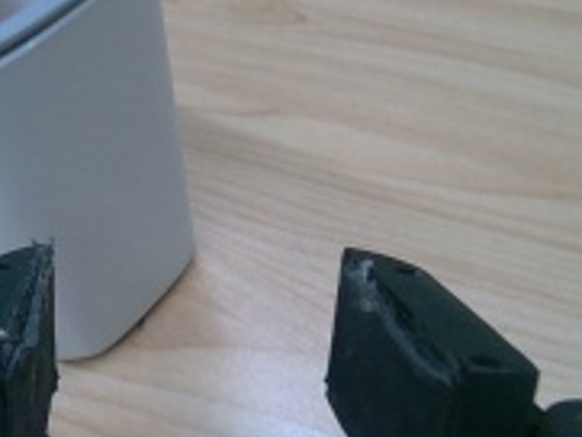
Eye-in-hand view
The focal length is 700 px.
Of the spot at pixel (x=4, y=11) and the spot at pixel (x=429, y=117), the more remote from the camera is the spot at pixel (x=429, y=117).
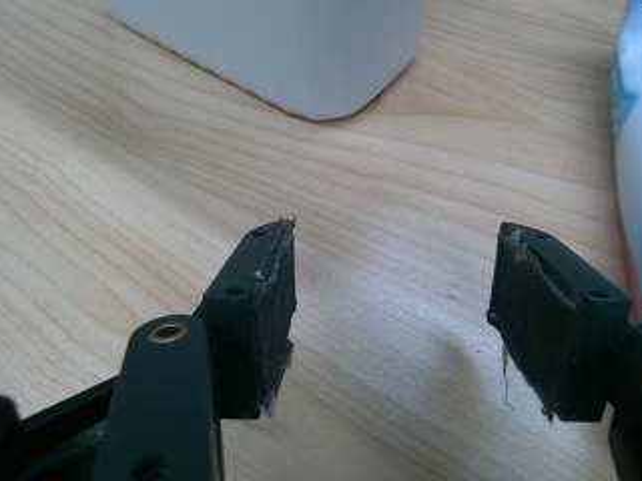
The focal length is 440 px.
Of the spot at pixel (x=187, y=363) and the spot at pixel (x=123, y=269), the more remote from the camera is the spot at pixel (x=123, y=269).
